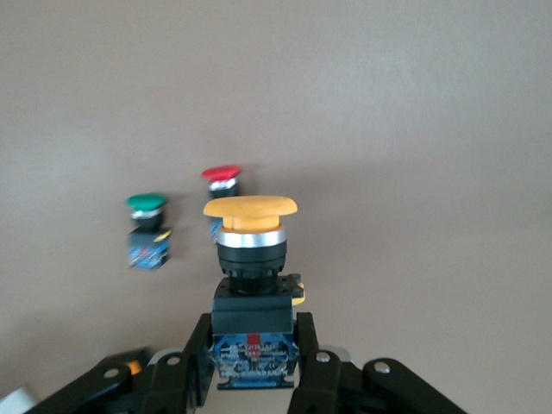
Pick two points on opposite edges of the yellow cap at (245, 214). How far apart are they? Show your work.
True size ≈ 3.7 cm
Endpoints: (205, 214), (289, 214)
Size in pixels = 289 − 205 = 84 px
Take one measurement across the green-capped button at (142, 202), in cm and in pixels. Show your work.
True size ≈ 4.0 cm
Endpoints: (127, 202), (166, 202)
Size in pixels = 166 − 127 = 39 px
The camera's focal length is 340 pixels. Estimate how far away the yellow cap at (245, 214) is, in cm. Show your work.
Depth = focal length × true size / size in pixels = 340 × 3.7 / 84 = 15.0 cm
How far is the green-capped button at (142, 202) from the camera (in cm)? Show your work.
Depth = focal length × true size / size in pixels = 340 × 4.0 / 39 = 34.9 cm
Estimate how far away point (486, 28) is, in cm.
29.1
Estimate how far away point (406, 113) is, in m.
0.32
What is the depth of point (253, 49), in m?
0.32
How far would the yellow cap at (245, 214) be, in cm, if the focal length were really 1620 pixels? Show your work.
Depth = focal length × true size / size in pixels = 1620 × 3.7 / 84 = 71.4 cm
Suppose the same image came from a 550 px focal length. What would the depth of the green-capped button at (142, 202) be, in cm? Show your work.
Depth = focal length × true size / size in pixels = 550 × 4.0 / 39 = 56.4 cm
